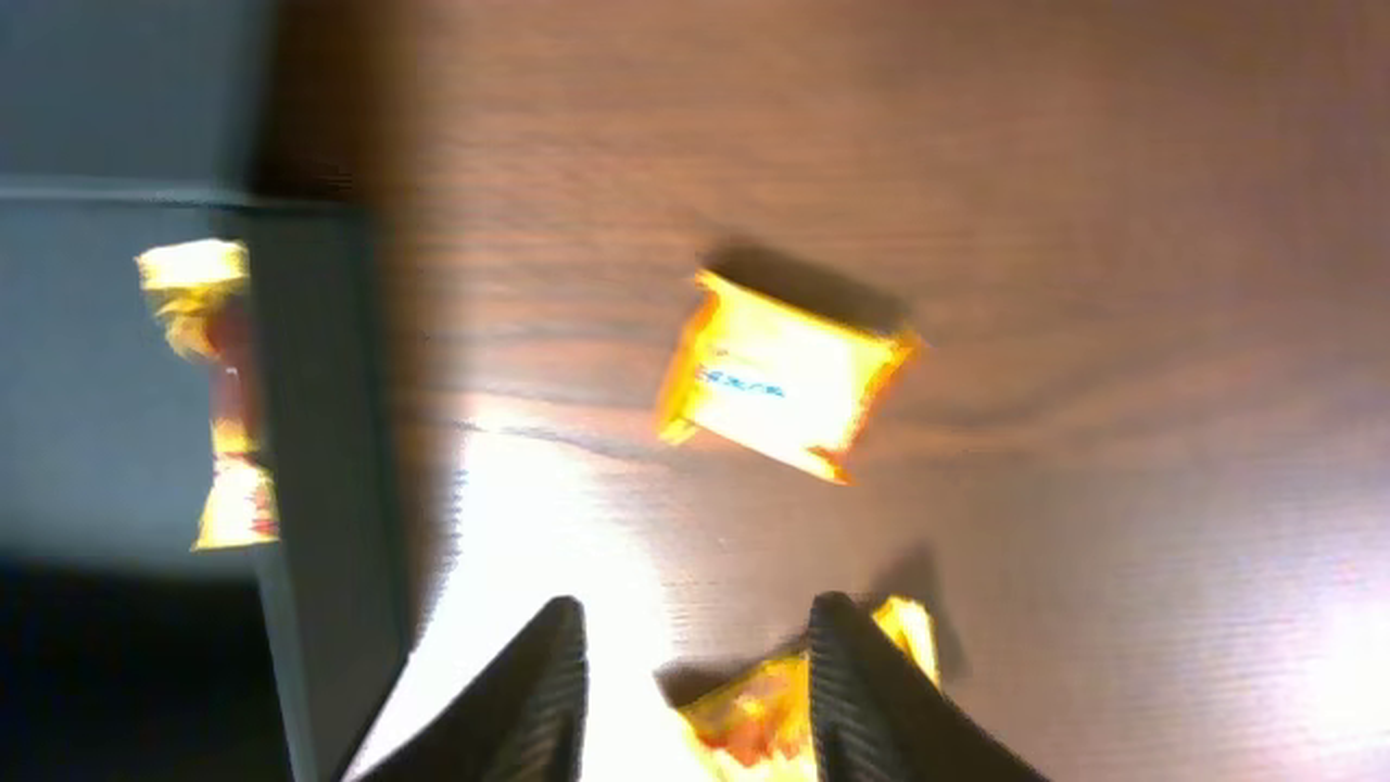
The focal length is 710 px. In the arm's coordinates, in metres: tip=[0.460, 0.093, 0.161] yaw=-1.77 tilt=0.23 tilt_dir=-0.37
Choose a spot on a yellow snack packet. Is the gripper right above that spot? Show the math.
Yellow snack packet: at (750, 720)
Spot straight below the gripper: (672, 391)
Offset right in the image ≈ 0.030 m
Offset up in the image ≈ -0.128 m
Image right, in the arm's axes = (cos(yaw), sin(yaw)) = (cos(-1.77), sin(-1.77)) = (-0.198, -0.980)
Image up, in the arm's axes = (-sin(yaw), cos(yaw)) = (0.980, -0.198)
Move = offset right × image right + offset up × image up = 0.030 × (-0.198, -0.980) + (-0.128) × (0.980, -0.198) = (-0.131, -0.004) m
Goal = tip + move = (0.460, 0.093) + (-0.131, -0.004) = (0.329, 0.089) m
Length of the move = √((-0.131)² + (-0.004)²) = 0.131 m
Lined up (within 0.02 m)? 0.131 ≥ 0.02, so no
